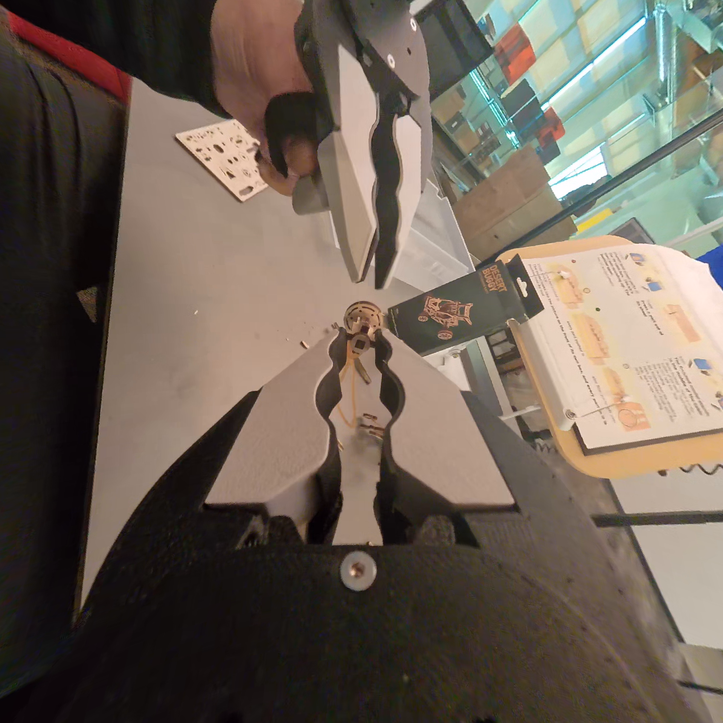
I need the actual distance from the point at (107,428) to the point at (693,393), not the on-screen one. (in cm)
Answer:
61.5 cm.
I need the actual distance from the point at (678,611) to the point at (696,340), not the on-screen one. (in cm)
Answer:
487.7 cm.
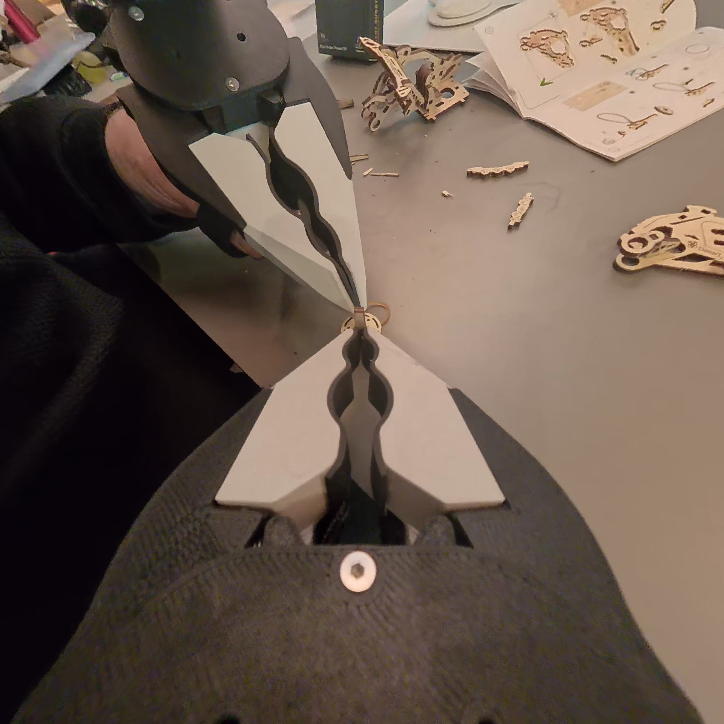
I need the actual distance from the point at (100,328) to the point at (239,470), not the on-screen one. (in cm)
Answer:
17.4 cm.
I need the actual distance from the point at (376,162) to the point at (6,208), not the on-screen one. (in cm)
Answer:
26.0 cm.
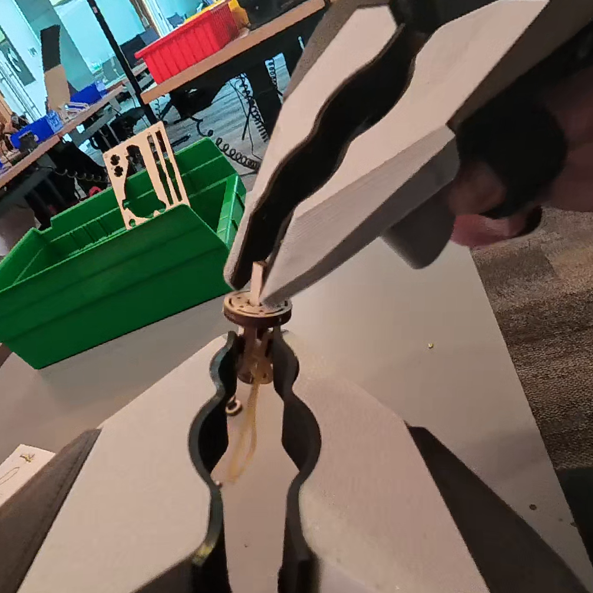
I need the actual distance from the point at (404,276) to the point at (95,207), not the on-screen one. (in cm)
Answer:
44.1 cm.
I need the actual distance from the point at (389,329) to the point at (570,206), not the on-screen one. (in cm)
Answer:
15.3 cm.
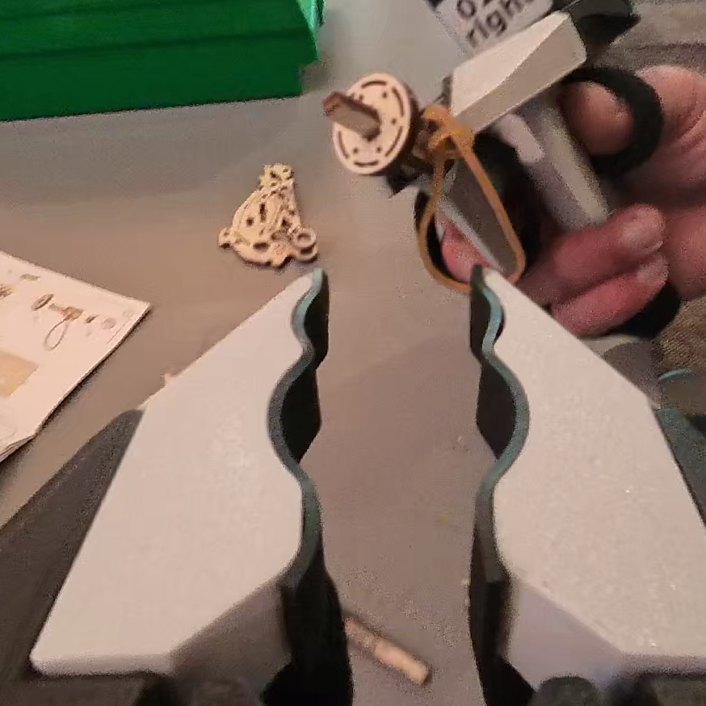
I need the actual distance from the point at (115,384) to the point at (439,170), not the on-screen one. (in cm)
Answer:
24.0 cm.
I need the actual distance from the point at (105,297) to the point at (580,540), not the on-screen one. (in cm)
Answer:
34.9 cm.
